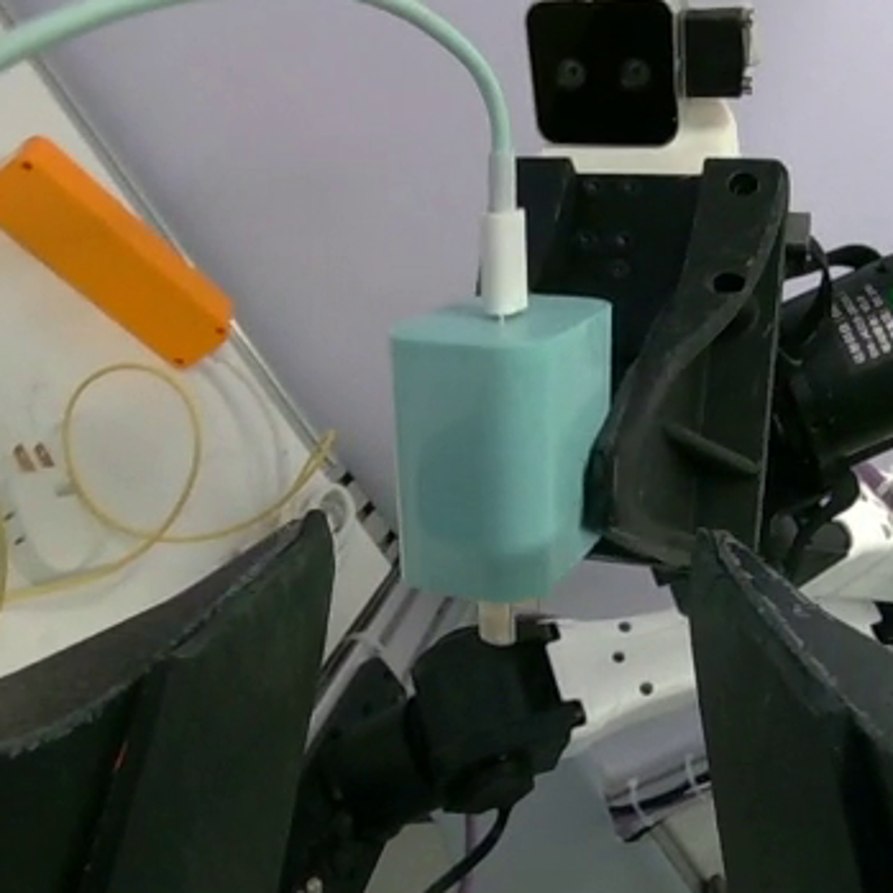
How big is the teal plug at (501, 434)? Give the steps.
True span: about 4.4 cm
Endpoints: (501, 318), (501, 602)
Span in the image = 602 - 318 = 284 px
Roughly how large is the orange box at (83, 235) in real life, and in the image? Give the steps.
True span: about 15.7 cm
Endpoints: (5, 167), (214, 348)
Span in the image = sqrt((214 - 5)^2 + (348 - 167)^2) = 276 px
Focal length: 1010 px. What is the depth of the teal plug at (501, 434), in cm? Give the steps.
Depth = focal length * true span / span in the image = 1010 * 4.4 / 284 = 15.6 cm
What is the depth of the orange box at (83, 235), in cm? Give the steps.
Depth = focal length * true span / span in the image = 1010 * 15.7 / 276 = 57.5 cm
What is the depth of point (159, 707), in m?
0.08
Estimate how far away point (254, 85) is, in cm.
75.1
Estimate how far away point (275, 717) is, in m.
0.12
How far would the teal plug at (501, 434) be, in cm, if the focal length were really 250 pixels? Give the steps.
Depth = focal length * true span / span in the image = 250 * 4.4 / 284 = 3.9 cm
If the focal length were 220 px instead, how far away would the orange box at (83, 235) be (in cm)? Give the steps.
Depth = focal length * true span / span in the image = 220 * 15.7 / 276 = 12.5 cm
